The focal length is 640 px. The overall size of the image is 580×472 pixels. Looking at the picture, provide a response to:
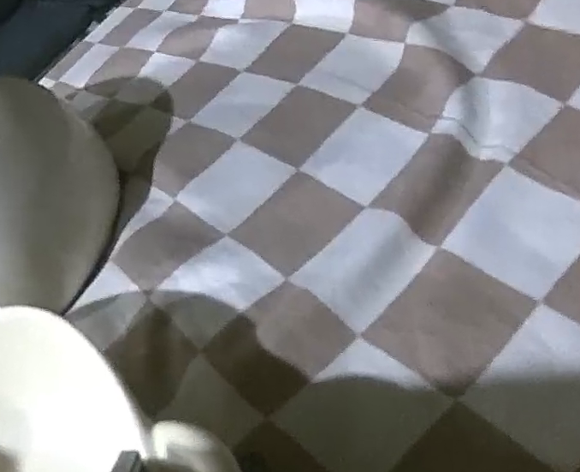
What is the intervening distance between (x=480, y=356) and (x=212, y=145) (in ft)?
0.546

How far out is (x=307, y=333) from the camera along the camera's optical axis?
0.207 meters

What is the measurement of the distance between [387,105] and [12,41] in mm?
1520

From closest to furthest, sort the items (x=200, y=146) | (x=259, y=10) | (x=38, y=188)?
(x=38, y=188) → (x=200, y=146) → (x=259, y=10)

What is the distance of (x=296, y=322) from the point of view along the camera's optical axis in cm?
21.3

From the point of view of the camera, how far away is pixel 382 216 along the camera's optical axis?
227mm

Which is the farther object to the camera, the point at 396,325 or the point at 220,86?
the point at 220,86

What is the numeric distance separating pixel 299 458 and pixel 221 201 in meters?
0.124

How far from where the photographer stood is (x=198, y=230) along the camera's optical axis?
0.864ft

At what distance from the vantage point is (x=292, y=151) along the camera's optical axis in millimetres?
269

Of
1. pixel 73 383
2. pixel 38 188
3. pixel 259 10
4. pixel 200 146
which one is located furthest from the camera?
pixel 259 10

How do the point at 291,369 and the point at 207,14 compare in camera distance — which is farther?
the point at 207,14

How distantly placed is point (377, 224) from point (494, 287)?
0.168ft

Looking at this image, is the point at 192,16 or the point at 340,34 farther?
the point at 192,16

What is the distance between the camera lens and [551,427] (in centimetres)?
15.3

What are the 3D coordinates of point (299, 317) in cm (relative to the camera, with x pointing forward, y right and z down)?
(21.3, 0.3, 2.7)

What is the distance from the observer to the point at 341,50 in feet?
0.975

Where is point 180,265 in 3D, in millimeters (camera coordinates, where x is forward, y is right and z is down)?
(254, -44, 11)

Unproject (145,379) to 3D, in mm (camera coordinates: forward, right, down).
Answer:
(224, -52, 52)

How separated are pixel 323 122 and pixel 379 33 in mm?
58

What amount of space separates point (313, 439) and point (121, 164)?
0.189 metres

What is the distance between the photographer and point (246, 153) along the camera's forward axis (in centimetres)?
28.0

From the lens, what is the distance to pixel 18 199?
0.241m
